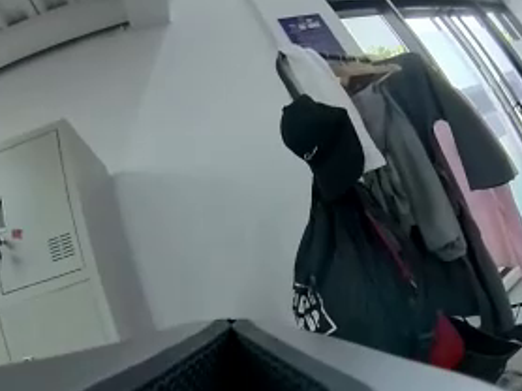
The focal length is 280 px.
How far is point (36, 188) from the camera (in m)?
0.700
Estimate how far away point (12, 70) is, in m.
1.314
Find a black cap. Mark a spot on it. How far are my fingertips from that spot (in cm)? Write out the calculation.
Where the fingertips would meet: at (218, 321), depth ≈ 10.7 cm
Black cap: at (318, 130), depth ≈ 55.9 cm
Ahead = object depth - fingertip depth = 55.9 - 10.7 = 45.2 cm
Right of the fingertips ≈ 17.4 cm
Down from the fingertips ≈ -17.0 cm
Distance = √(ahead² + right² + down²) = √(45.2² + 17.4² + (-17.0)²) = 51.3 cm
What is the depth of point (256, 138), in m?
1.315
